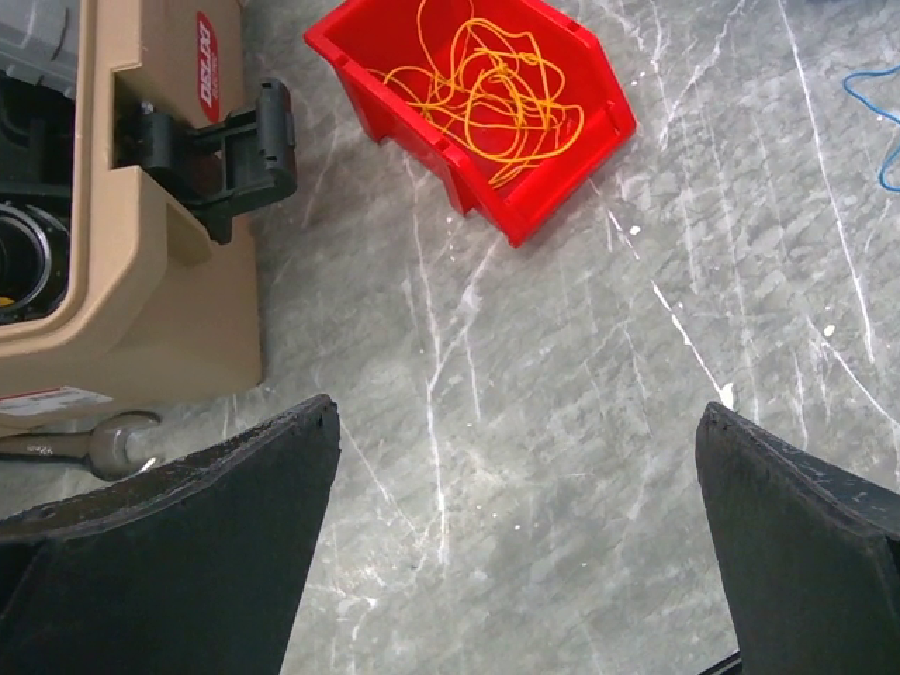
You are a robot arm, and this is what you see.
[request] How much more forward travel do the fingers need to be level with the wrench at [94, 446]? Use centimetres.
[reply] About 10.3 centimetres, forward only.
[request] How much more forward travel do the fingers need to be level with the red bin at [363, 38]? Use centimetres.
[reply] About 32.5 centimetres, forward only.
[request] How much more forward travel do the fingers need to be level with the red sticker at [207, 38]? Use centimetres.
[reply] About 31.0 centimetres, forward only.
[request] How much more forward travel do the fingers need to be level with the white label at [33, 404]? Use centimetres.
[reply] About 9.6 centimetres, forward only.
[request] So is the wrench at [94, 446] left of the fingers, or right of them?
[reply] It's left for the wrench at [94, 446].
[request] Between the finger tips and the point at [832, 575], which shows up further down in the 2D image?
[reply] In the 2D image, the point at [832, 575] appears further down.
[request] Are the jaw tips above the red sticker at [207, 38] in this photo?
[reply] No.
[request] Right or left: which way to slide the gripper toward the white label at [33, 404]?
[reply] Confirmed: left.
